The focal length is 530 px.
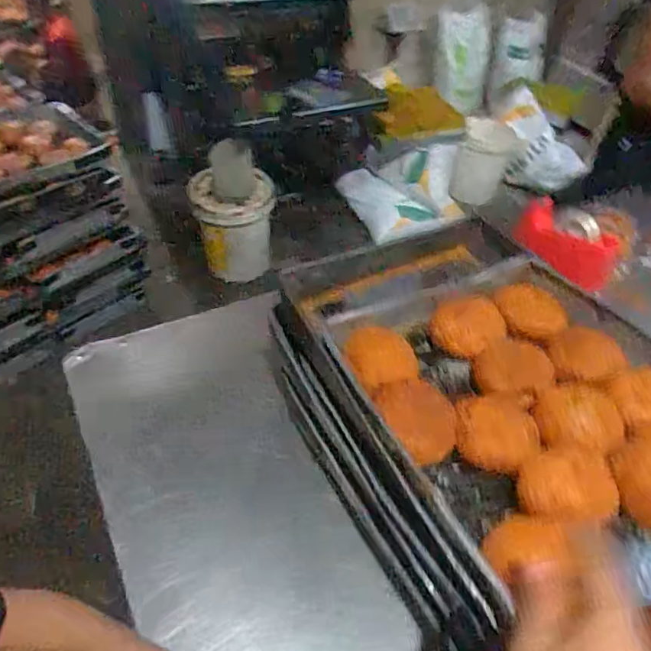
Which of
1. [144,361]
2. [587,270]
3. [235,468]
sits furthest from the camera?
[587,270]

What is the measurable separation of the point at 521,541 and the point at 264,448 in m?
0.343

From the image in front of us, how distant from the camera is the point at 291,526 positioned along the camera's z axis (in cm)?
63.8

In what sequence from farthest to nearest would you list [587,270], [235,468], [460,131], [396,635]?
[460,131] > [587,270] > [235,468] > [396,635]

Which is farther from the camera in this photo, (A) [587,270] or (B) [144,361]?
(A) [587,270]

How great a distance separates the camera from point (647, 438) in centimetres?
55.3

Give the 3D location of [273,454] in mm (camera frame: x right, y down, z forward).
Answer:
(-68, 169, 705)

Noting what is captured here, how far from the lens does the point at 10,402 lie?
2.094 feet

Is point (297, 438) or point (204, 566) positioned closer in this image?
point (204, 566)

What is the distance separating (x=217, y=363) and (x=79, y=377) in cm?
20.2

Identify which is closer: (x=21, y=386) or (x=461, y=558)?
(x=461, y=558)

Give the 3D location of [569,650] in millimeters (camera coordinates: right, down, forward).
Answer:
(124, 165, 270)

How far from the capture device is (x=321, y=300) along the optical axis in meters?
0.743

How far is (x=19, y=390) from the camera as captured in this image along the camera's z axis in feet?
2.115

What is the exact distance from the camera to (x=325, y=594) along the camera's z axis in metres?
0.590

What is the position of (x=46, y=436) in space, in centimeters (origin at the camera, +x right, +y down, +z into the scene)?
(-33.4, 13.3, 65.0)

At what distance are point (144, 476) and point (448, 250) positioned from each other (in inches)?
21.71

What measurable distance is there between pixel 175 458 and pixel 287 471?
0.154m

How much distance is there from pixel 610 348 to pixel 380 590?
1.289 feet

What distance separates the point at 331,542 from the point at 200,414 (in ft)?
0.855

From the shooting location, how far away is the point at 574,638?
0.893 feet

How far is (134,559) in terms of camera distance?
0.617 m

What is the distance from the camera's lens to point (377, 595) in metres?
0.579
